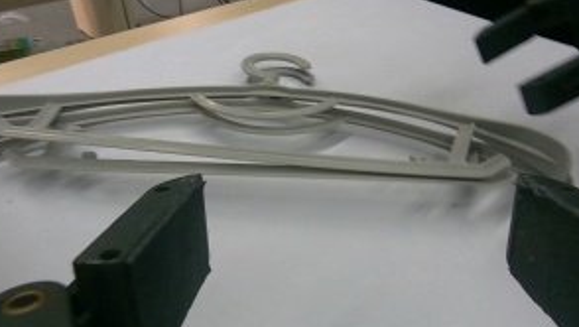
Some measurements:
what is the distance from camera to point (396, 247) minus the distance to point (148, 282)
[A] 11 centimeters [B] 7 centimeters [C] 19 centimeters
C
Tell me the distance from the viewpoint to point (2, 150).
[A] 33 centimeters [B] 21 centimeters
A
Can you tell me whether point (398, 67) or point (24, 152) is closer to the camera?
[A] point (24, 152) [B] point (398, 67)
A
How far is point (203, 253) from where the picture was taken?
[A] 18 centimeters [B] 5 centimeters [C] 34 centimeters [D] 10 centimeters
D
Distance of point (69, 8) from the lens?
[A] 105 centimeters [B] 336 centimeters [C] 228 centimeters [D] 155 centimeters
C
